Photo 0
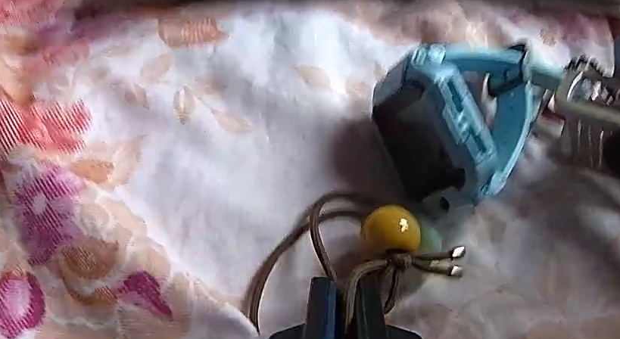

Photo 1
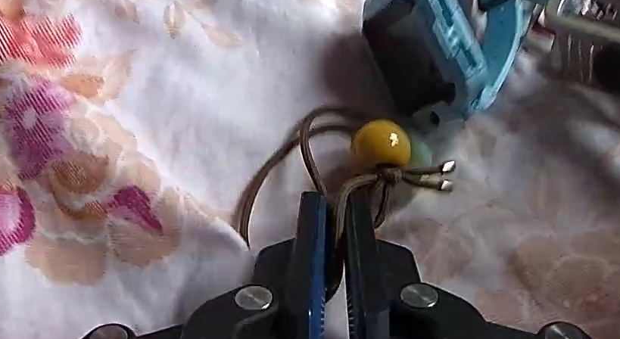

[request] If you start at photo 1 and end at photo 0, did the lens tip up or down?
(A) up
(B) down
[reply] (A)
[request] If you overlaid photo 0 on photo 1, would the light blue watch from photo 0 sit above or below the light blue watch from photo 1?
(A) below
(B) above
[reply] (A)
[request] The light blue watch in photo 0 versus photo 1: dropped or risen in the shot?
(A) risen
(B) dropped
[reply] (B)
